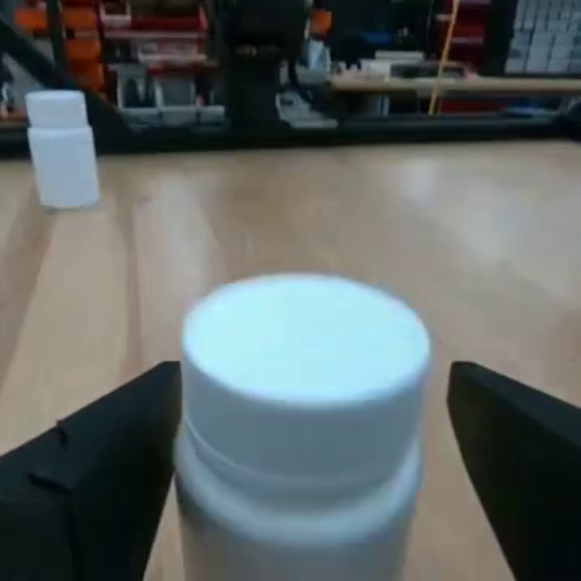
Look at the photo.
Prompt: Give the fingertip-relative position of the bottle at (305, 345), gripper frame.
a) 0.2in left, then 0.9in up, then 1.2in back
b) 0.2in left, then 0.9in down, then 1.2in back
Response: a)

